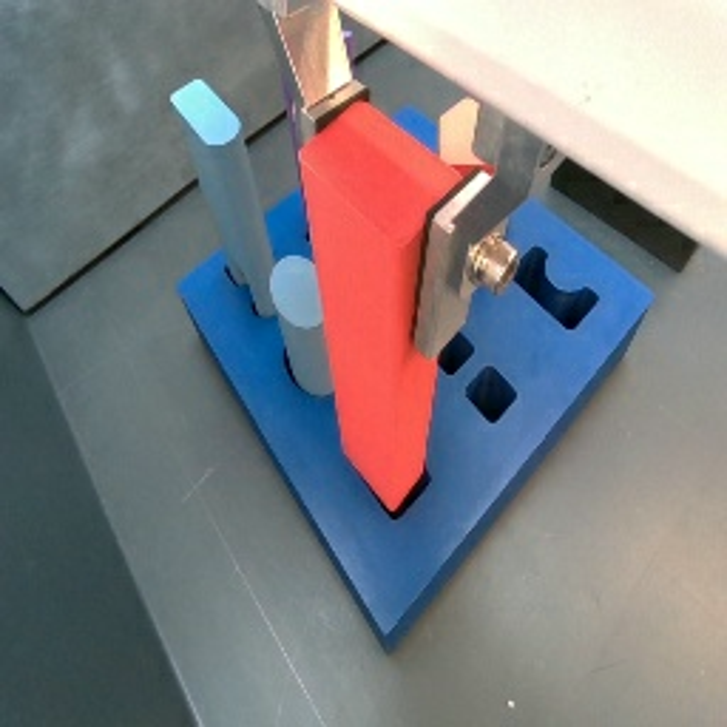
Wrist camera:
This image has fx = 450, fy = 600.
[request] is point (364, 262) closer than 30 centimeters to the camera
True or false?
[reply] True.
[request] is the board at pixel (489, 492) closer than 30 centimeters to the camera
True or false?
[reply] True.
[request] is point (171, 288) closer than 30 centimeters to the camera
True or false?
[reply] False.
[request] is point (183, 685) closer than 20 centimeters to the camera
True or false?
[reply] False.
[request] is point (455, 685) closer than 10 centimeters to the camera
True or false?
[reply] False.
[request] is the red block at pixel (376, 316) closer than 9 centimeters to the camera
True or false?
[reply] False.
